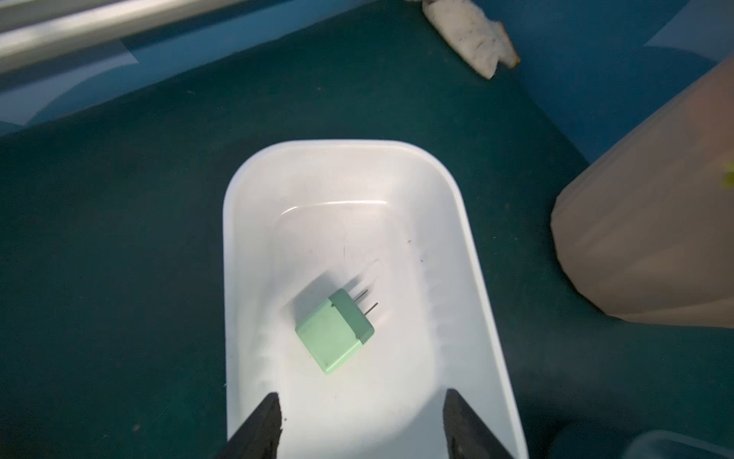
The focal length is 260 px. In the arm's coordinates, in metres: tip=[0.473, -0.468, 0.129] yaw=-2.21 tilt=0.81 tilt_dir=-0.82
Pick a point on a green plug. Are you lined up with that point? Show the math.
Green plug: at (333, 337)
Where the gripper would land if it went straight down: (339, 363)
Error right in the picture ≈ -0.005 m
Error up in the picture ≈ 0.016 m
Picture right, in the arm's axes = (cos(yaw), sin(yaw)) = (cos(-2.21), sin(-2.21)) = (-0.597, -0.803)
Picture up, in the arm's axes = (-sin(yaw), cos(yaw)) = (0.803, -0.597)
Move = error right × picture right + error up × picture up = -0.005 × (-0.597, -0.803) + 0.016 × (0.803, -0.597) = (0.016, -0.006) m
New position = tip + move = (0.473, -0.468) + (0.016, -0.006) = (0.489, -0.474) m
Length of the move = √(0.016² + (-0.006)²) = 0.017 m
Lined up (within 0.02 m)? 0.017 < 0.02, so yes
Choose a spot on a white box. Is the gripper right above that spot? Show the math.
White box: at (238, 278)
Where the gripper would land if it went straight down: (339, 363)
Error right in the picture ≈ -0.064 m
Error up in the picture ≈ 0.047 m
Picture right, in the arm's axes = (cos(yaw), sin(yaw)) = (cos(-2.21), sin(-2.21)) = (-0.597, -0.803)
Picture up, in the arm's axes = (-sin(yaw), cos(yaw)) = (0.803, -0.597)
Move = error right × picture right + error up × picture up = -0.064 × (-0.597, -0.803) + 0.047 × (0.803, -0.597) = (0.076, 0.023) m
New position = tip + move = (0.473, -0.468) + (0.076, 0.023) = (0.549, -0.445) m
Length of the move = √(0.076² + 0.023²) = 0.079 m
Lined up (within 0.02 m)? 0.079 ≥ 0.02, so no
